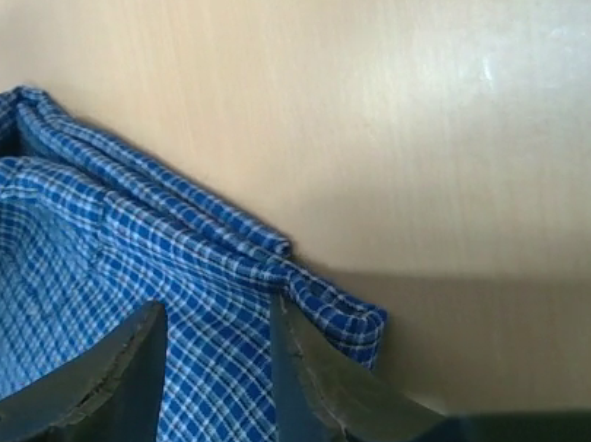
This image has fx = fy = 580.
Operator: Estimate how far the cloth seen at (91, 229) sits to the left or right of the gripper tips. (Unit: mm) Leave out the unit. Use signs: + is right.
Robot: -45
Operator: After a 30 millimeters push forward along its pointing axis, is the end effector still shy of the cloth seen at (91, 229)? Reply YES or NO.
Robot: YES
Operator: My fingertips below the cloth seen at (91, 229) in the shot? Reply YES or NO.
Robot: YES
